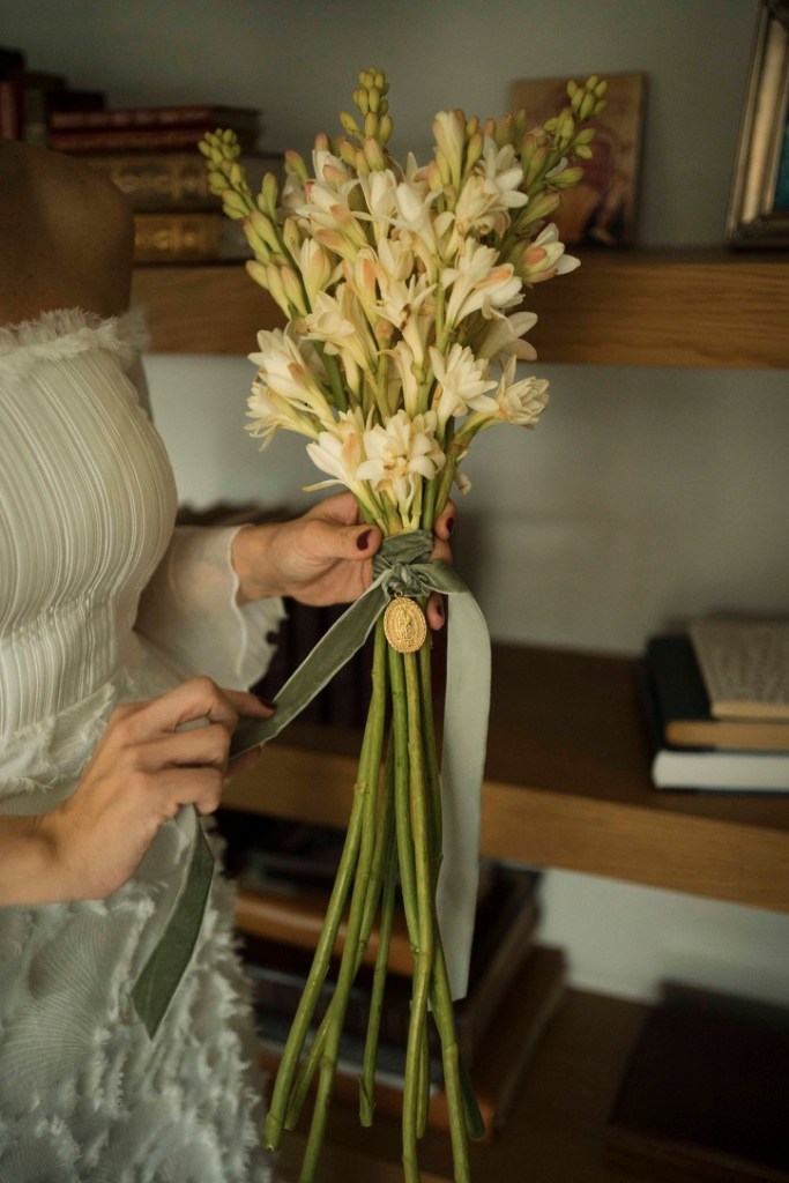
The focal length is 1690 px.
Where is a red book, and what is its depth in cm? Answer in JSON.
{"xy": [140, 140], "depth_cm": 148.5}
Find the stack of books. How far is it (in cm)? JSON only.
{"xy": [481, 1017], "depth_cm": 167.1}
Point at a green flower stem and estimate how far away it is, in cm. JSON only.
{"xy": [328, 928], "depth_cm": 112.8}
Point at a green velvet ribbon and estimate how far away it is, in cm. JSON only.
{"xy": [455, 765], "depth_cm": 116.6}
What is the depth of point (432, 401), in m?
1.07
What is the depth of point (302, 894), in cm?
170.2
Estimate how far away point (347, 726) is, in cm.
158.6
